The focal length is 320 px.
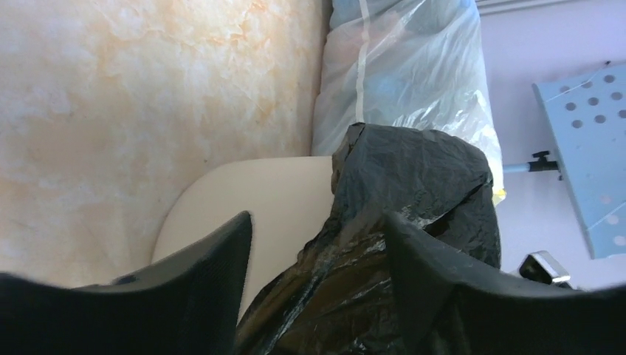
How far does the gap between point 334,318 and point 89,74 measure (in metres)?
0.226

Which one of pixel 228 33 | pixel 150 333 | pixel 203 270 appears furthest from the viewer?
pixel 228 33

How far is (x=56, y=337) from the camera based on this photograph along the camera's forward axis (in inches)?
1.69

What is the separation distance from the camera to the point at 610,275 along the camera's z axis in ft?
2.417

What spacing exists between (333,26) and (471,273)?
0.527 meters

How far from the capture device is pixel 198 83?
12.05 inches

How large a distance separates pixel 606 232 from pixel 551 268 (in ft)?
1.445

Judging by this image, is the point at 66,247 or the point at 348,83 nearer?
the point at 66,247

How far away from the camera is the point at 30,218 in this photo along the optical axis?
7.53 inches

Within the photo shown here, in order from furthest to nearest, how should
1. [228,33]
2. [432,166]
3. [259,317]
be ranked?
[228,33], [432,166], [259,317]

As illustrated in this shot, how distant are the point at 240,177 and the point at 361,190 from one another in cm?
13.9

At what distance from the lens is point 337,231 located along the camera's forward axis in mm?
157

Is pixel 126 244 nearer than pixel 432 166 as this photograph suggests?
No

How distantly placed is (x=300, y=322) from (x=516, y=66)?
887 mm

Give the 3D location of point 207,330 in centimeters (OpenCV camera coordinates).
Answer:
(-3.2, 4.4, 9.1)

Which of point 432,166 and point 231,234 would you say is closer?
point 231,234

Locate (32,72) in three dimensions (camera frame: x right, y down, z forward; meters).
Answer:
(-0.171, -0.063, 0.189)

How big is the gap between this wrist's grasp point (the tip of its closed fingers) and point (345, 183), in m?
0.038

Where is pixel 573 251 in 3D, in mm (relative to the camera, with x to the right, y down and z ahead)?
(635, 183, 783)

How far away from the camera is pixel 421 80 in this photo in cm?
43.0

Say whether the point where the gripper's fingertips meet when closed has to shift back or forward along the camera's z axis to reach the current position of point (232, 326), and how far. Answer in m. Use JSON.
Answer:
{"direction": "back", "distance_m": 0.034}

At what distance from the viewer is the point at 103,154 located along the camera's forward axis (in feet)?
0.751

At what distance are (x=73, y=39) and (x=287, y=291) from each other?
0.215 meters

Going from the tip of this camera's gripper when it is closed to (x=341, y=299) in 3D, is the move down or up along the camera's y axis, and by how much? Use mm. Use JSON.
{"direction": "down", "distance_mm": 36}

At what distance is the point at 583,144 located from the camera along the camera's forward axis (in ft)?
2.272

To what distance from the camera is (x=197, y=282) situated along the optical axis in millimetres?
82

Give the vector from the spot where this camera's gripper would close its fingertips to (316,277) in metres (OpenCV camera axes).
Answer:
(-0.001, 0.026, -0.006)
